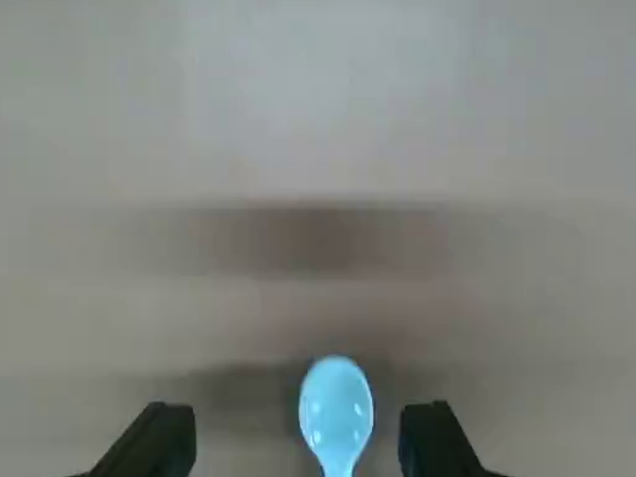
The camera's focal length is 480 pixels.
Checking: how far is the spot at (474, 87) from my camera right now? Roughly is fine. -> Around 19 cm
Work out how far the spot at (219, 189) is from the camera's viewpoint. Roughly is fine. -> Around 20 cm
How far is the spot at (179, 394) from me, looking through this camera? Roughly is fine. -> Around 22 cm
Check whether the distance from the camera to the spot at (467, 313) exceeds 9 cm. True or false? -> True
